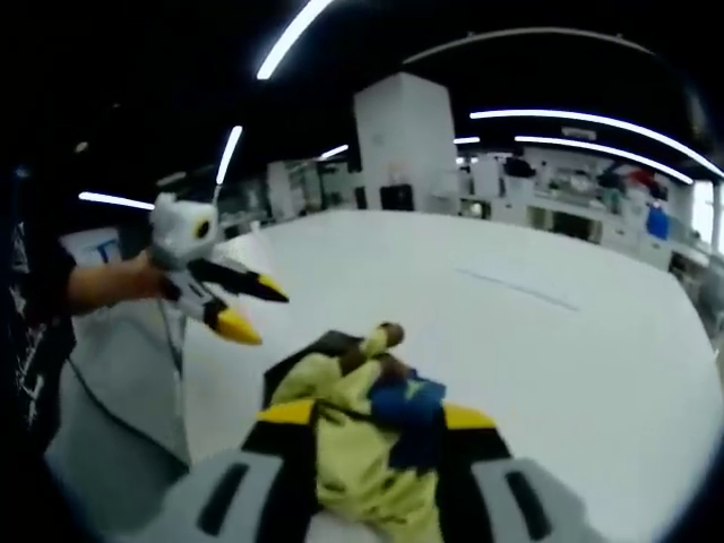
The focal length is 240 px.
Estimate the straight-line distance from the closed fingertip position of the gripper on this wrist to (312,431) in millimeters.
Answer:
55

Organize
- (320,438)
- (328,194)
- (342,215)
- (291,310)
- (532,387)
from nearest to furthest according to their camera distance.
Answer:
(320,438), (532,387), (291,310), (342,215), (328,194)

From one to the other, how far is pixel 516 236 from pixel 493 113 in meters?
4.68

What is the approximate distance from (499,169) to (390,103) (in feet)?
5.23

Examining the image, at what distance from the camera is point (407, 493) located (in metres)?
0.12

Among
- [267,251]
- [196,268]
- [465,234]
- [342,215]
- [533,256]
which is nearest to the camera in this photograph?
[196,268]

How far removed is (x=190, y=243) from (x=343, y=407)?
9.10 inches

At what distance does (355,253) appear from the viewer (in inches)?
27.59

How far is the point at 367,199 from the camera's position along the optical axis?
322.2 centimetres

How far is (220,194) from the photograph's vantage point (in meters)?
4.30

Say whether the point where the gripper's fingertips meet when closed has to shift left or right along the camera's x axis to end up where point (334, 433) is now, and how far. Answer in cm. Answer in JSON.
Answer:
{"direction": "left", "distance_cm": 3.7}

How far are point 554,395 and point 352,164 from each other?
3.58 metres

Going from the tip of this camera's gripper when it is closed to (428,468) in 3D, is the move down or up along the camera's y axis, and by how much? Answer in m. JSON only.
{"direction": "down", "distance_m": 0.070}

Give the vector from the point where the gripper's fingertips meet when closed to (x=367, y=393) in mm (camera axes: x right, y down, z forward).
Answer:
(-14, 14, 28)

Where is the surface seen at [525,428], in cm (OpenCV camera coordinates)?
(14.5, 12.8, 16.3)

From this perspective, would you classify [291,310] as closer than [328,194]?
Yes

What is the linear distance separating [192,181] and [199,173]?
9.18 inches

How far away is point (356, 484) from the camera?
110 millimetres

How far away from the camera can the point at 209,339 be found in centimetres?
35.9

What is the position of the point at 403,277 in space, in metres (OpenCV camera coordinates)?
(0.067, -0.033, 0.504)

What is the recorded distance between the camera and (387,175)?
2803mm

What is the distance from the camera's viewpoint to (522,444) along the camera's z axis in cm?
15.0

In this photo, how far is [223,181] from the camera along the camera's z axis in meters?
4.23

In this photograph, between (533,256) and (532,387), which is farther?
(533,256)

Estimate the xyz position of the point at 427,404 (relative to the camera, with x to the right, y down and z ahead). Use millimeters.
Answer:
(38, 76, 147)

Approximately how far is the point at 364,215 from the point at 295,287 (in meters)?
1.03

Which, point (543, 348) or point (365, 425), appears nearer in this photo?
point (365, 425)
